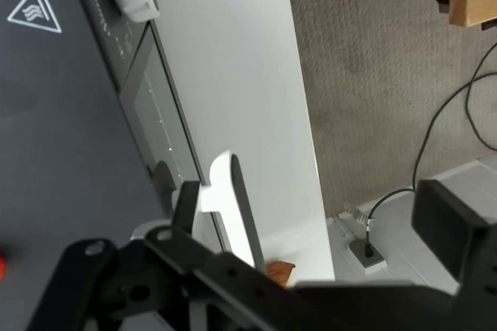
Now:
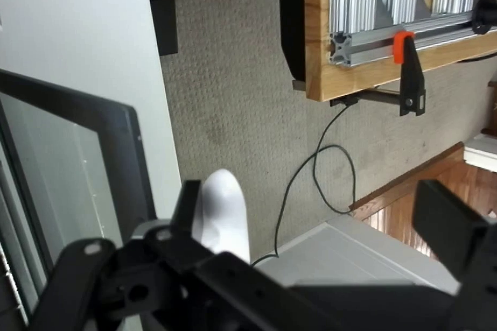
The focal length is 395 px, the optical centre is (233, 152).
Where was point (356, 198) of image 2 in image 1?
out of view
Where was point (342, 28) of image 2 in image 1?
out of view
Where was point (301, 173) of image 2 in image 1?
[451, 104]
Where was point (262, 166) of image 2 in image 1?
[403, 97]
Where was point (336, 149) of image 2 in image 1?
out of view
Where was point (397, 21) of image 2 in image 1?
out of view
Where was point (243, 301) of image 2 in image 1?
on the gripper
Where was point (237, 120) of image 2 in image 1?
[378, 47]
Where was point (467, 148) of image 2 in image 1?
out of view
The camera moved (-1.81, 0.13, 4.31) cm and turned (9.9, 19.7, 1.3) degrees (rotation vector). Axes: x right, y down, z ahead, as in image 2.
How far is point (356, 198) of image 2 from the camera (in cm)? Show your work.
In image 1: out of view, so can't triangulate
Depth by eye ≈ 183.2 cm
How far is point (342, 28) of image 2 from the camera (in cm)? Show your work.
In image 1: out of view, so can't triangulate
Depth by eye ≈ 46.5 cm
